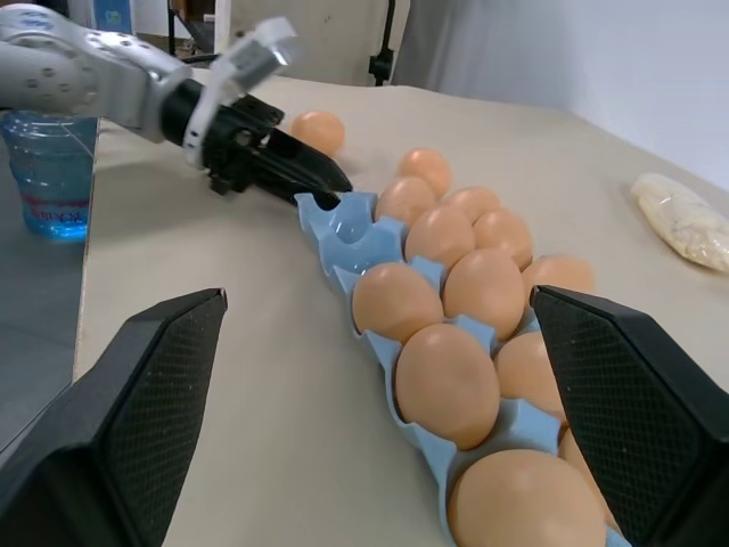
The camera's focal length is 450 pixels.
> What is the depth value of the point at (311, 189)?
Approx. 31.5 cm.
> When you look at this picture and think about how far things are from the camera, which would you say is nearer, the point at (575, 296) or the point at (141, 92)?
The point at (575, 296).
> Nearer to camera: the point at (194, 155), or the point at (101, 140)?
The point at (194, 155).
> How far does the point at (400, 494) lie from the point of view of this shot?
Approx. 17.2 cm.
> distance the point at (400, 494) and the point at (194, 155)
Approx. 24.8 cm.
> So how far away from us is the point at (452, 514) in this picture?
Approx. 15.7 cm.
